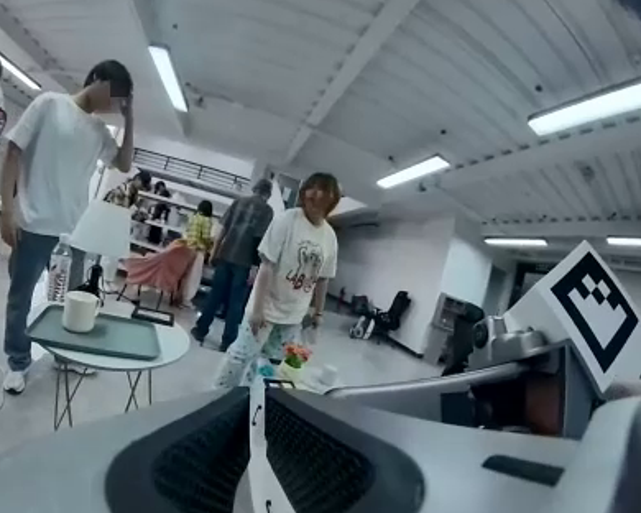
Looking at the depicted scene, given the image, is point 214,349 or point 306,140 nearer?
point 214,349

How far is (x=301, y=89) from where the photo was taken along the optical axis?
2.54 metres

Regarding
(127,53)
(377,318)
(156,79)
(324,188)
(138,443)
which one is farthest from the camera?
(377,318)

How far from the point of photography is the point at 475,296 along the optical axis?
497.8 centimetres

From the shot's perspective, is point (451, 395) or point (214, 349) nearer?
point (451, 395)

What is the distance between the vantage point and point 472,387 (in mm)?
101

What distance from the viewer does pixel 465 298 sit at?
4856mm

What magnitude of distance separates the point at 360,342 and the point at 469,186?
10.115ft

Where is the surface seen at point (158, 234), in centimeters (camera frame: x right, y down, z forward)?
(-292.6, -44.3, 390.2)

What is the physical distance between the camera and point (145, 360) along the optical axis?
18.26 inches

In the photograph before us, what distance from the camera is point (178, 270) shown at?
2.45 meters

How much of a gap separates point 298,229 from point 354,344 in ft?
10.99

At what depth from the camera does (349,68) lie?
1940mm

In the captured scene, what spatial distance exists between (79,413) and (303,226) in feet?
4.95

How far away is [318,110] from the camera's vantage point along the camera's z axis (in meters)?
2.71

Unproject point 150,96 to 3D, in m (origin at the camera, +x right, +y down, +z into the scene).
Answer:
(-2.374, -2.467, 2.769)

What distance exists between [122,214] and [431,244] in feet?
16.89
